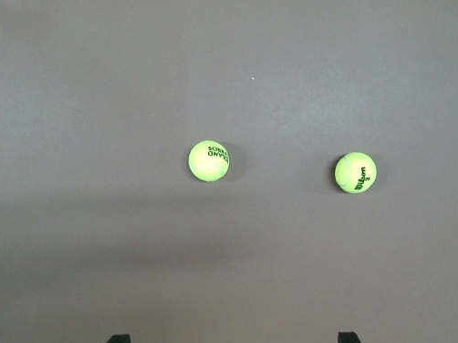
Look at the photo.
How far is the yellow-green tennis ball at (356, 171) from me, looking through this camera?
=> 22.8 inches
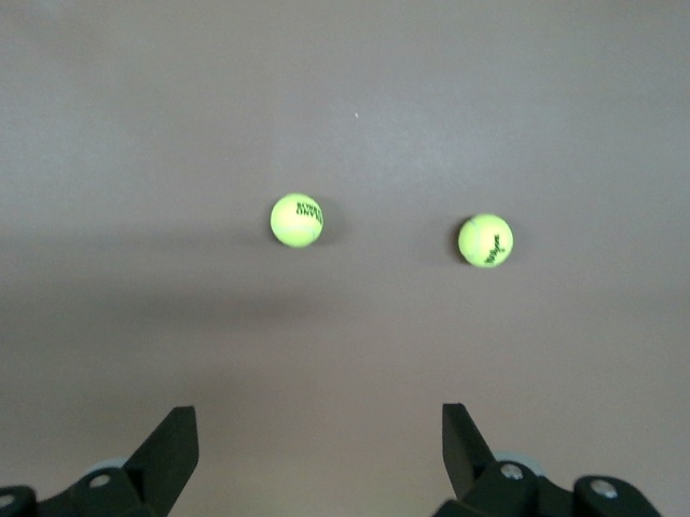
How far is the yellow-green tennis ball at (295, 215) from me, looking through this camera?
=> 20.0 inches
